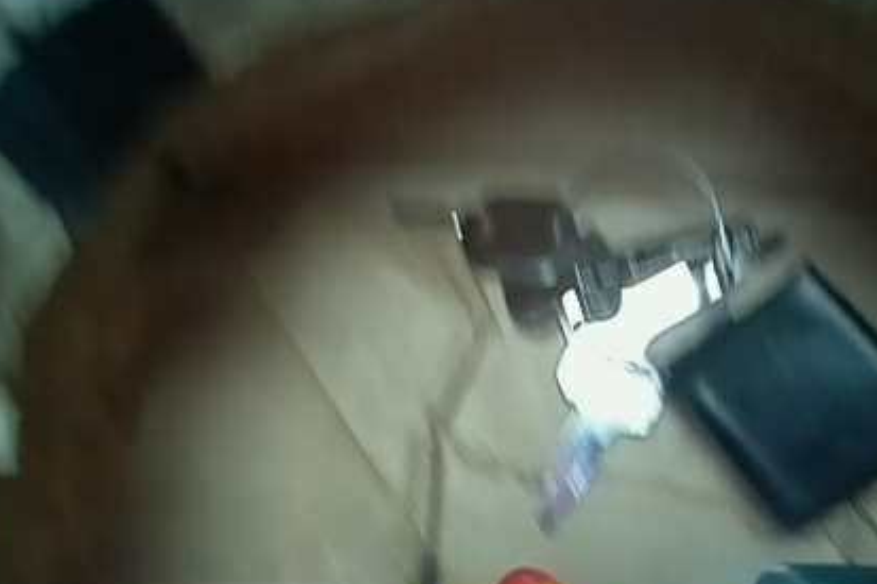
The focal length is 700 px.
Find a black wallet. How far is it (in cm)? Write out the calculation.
Location: (807, 400)
Endpoints: (741, 319), (876, 477)
Size in pixels = sqrt((876 - 741)^2 + (477 - 319)^2) = 208 px
Actual size: about 4.5 cm
Distance from the camera = focal length * actual size / size in pixels = 700 * 4.5 / 208 = 15.1 cm
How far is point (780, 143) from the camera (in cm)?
18.0
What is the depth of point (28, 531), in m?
0.179
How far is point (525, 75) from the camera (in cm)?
17.9
